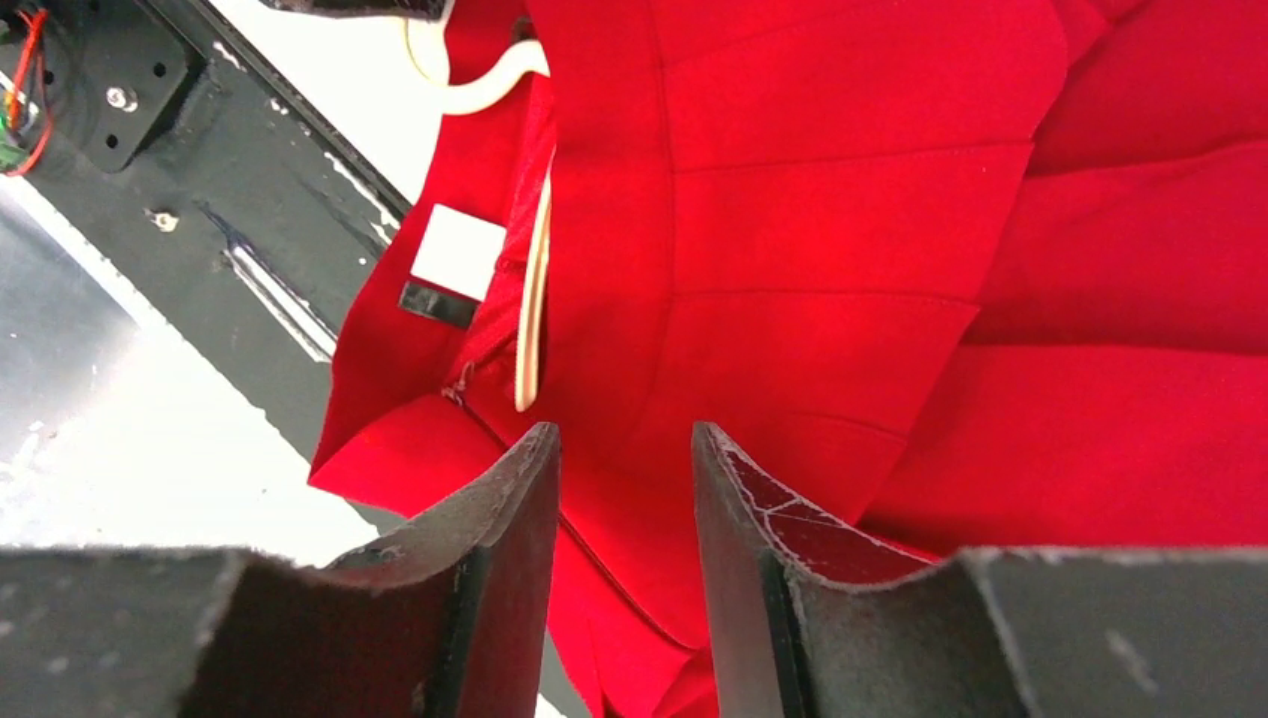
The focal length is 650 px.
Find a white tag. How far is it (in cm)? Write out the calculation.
Pixel: (458, 252)
Edges: (423, 239), (494, 265)
Size in pixels = sqrt((494 - 423)**2 + (265 - 239)**2) = 76 px
Real size ~ 3.0 cm
Distance = focal length * real size / size in pixels = 650 * 3.0 / 76 = 25.7 cm
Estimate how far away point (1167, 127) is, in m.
0.218
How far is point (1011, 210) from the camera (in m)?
0.228
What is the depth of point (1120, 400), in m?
0.227
